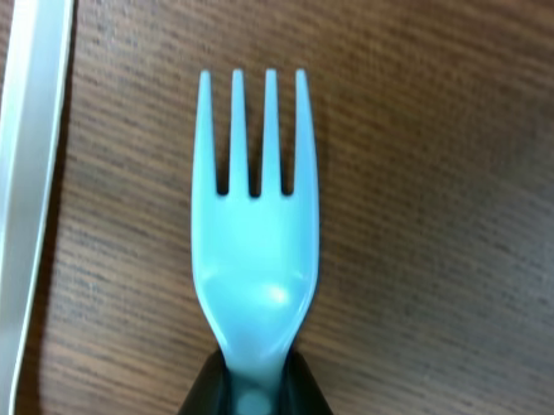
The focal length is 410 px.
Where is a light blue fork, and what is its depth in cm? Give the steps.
Pixel: (254, 232)
Edge pixels: (192, 261), (317, 261)
Size in pixels = 317 − 192 = 125 px
Physical size ≈ 2.5 cm
Depth = focal length × physical size ÷ size in pixels = 410 × 2.5 ÷ 125 = 8.2 cm
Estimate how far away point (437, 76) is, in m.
0.076
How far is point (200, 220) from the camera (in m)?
0.082
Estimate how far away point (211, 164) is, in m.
0.080
